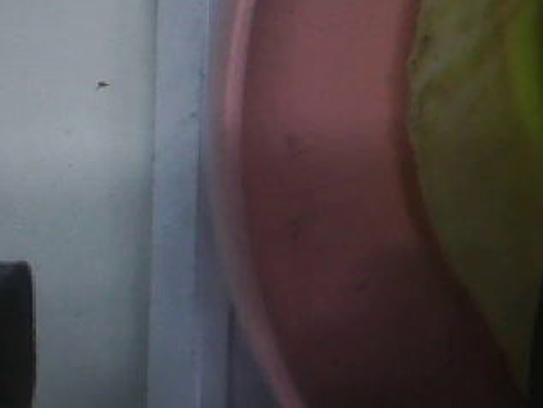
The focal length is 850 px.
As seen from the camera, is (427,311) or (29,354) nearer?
(29,354)

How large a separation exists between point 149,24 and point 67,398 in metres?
0.10

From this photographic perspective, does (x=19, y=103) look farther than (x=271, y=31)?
Yes

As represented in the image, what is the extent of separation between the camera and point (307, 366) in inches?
7.63

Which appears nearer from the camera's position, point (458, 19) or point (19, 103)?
point (458, 19)

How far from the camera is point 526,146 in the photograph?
0.626 feet

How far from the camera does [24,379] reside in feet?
0.39

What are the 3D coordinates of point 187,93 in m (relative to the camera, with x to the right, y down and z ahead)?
(-0.018, -0.024, 0.187)

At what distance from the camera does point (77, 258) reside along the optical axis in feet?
0.74

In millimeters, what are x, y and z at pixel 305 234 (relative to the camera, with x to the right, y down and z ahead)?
(8, 7, 192)

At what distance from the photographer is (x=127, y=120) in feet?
0.74

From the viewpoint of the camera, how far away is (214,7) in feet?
0.59

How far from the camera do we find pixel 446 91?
18.8 cm

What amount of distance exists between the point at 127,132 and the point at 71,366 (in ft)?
0.20

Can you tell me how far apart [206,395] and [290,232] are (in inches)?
1.58

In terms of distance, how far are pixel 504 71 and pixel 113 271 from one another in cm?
11.3

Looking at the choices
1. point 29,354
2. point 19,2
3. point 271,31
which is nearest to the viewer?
point 29,354

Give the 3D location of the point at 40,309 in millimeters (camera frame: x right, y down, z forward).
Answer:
(-58, 26, 223)

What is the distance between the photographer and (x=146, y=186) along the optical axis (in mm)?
231

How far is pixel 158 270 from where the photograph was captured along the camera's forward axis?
0.656 ft

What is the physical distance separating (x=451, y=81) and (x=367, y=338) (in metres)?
0.06

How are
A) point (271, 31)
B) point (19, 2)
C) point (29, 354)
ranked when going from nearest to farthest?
point (29, 354), point (271, 31), point (19, 2)

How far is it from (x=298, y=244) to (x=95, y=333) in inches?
2.74
